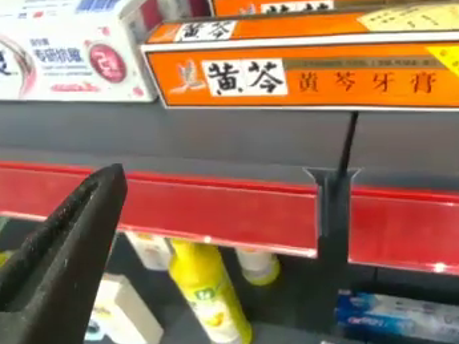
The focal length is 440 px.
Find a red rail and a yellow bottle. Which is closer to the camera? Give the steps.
Red rail: pixel (208, 207), depth ≈ 25.1 cm
Yellow bottle: pixel (208, 294), depth ≈ 49.8 cm
Comparison: 25.1 < 49.8
Closer to the camera: red rail
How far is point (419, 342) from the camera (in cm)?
57.3
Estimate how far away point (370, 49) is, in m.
0.226
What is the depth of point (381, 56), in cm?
22.7
